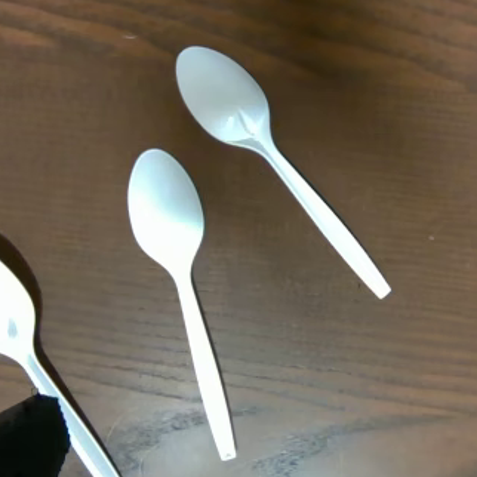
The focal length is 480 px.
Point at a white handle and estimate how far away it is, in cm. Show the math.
Location: (199, 342)
Edge pixels: (183, 276), (229, 460)
Size in the image = sqrt((229 - 183)**2 + (460 - 276)**2) = 190 px
True size ~ 10.2 cm
Distance from the camera = focal length * true size / size in the image = 480 * 10.2 / 190 = 25.8 cm
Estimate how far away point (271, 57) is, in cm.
25.6
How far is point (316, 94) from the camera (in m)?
0.259
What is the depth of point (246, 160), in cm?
25.6
